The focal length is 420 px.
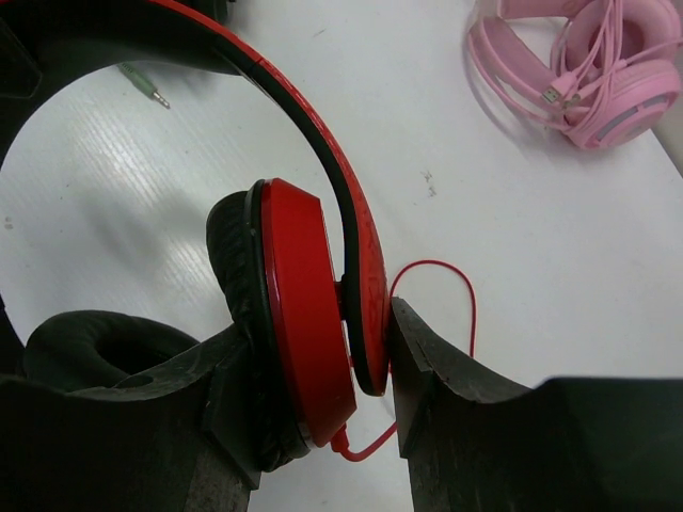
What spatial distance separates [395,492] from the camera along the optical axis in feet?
1.137

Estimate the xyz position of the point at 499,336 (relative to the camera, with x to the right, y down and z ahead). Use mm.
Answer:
(144, 81, 402)

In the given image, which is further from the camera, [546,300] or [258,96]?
[546,300]

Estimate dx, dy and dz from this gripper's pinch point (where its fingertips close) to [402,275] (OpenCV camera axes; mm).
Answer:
(53, 2, 230)

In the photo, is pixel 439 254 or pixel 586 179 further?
pixel 586 179

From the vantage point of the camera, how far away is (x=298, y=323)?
10.4 cm

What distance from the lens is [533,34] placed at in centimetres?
47.5

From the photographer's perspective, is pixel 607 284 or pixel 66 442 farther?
pixel 607 284

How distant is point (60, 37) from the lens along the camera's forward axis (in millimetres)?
135

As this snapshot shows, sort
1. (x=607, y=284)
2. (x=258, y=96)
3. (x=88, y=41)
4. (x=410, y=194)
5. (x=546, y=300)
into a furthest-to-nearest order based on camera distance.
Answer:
1. (x=607, y=284)
2. (x=546, y=300)
3. (x=410, y=194)
4. (x=258, y=96)
5. (x=88, y=41)

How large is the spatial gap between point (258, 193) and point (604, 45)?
1.368 ft

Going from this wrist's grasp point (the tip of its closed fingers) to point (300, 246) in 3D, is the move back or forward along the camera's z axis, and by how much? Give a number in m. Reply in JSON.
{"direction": "back", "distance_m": 0.037}

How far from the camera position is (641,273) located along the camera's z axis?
0.475 meters

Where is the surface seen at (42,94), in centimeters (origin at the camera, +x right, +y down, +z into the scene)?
(-11.6, -6.0, 15.6)

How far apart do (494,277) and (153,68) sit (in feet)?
1.167

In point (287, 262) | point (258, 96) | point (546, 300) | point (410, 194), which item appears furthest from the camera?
point (546, 300)

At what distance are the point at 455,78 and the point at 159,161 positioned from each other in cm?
29.9

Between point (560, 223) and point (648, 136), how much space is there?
192mm

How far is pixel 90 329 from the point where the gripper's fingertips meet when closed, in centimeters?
9.9

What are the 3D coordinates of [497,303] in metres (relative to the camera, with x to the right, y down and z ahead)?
(0.143, 0.049, 0.407)

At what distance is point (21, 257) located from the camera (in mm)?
290

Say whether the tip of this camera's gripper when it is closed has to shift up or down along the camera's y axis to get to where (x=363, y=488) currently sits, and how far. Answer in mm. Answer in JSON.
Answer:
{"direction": "down", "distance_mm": 173}

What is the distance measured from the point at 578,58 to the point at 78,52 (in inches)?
18.51

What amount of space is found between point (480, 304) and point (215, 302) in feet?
0.795

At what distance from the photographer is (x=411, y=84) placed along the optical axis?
0.413 meters

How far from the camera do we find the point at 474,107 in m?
0.434

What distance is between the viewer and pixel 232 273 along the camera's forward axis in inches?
4.65
